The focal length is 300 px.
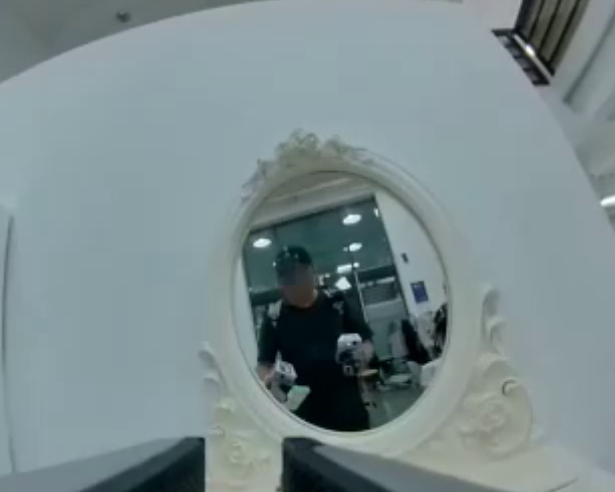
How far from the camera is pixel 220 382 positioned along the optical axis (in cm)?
58.1

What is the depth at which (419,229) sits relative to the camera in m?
0.65

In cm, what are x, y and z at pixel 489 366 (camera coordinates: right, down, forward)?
(34.8, 21.3, 51.7)

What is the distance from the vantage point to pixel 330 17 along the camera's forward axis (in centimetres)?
90.0

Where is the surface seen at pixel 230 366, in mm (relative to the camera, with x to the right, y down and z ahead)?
(-158, 255, 590)

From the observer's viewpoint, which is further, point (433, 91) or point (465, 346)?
point (433, 91)

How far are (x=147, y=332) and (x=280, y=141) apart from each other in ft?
1.90

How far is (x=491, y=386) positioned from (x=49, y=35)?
19.961ft

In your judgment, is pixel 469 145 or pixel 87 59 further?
pixel 87 59

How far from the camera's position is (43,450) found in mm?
596

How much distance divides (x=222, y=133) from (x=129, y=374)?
27.48 inches

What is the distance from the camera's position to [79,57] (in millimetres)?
1208

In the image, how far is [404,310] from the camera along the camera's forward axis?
2.044 feet

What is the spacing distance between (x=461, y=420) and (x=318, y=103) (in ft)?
2.57

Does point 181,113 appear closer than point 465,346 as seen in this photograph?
No

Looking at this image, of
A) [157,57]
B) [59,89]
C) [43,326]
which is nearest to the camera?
[43,326]

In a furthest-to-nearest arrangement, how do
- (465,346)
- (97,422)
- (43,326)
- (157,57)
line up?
(157,57)
(43,326)
(97,422)
(465,346)

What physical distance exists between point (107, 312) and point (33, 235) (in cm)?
55.7

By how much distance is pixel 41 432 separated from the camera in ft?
2.02

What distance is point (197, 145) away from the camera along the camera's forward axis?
0.81m

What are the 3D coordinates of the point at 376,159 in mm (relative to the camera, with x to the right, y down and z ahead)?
(154, -189, 670)

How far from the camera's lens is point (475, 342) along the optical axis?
53.6 centimetres

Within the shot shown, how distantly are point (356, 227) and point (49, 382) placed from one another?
3.315 feet
